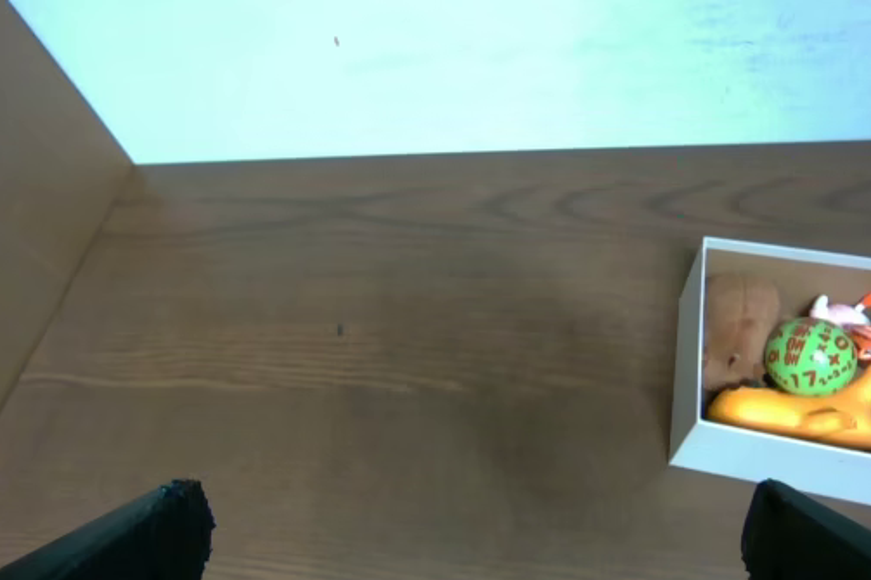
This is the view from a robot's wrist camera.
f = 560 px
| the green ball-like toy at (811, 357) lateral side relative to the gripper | Right |
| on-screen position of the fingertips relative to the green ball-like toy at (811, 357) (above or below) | Below |
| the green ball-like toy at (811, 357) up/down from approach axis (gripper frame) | Down: 15.4 centimetres |
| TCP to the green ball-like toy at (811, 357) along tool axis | 31.1 centimetres |
